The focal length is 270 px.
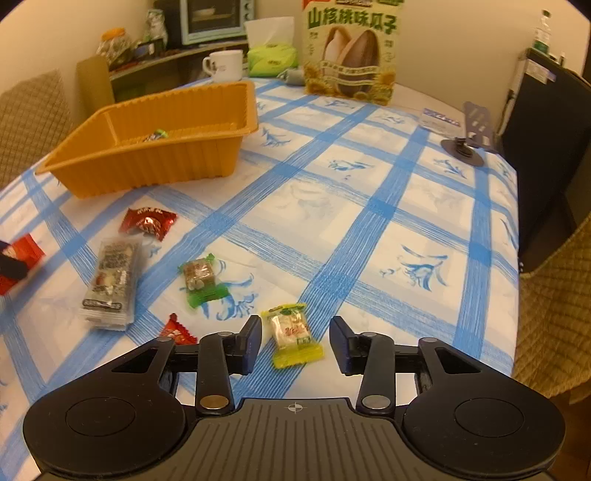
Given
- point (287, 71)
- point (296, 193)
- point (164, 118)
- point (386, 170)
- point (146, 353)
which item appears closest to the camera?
point (146, 353)

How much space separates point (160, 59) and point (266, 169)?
0.972 meters

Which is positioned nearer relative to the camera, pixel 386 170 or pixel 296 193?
pixel 296 193

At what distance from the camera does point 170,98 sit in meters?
0.349

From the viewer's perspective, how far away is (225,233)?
236mm

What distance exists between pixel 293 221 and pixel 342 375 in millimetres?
143

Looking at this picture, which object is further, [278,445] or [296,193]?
[296,193]

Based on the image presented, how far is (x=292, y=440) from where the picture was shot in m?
0.046

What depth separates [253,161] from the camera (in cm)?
31.8

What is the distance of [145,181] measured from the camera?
0.273 m

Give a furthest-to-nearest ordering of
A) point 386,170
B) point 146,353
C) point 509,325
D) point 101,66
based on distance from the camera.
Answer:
point 101,66 > point 386,170 > point 509,325 > point 146,353

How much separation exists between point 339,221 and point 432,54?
1076 millimetres

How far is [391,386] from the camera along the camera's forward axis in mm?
63

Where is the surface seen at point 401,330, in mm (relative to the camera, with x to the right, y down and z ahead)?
(75, 53, 182)

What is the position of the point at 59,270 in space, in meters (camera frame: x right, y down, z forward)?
(-0.231, 0.014, 0.197)

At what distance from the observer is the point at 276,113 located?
17.02 inches

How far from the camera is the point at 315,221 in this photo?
25.1cm

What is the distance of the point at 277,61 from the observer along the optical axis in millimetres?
592

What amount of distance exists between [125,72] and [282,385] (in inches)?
43.92

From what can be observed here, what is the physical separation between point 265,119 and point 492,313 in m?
0.410

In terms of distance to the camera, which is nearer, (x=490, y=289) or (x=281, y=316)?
(x=281, y=316)

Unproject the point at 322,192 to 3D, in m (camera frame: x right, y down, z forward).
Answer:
(0.028, -0.065, 0.280)

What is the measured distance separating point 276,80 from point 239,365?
0.689 metres
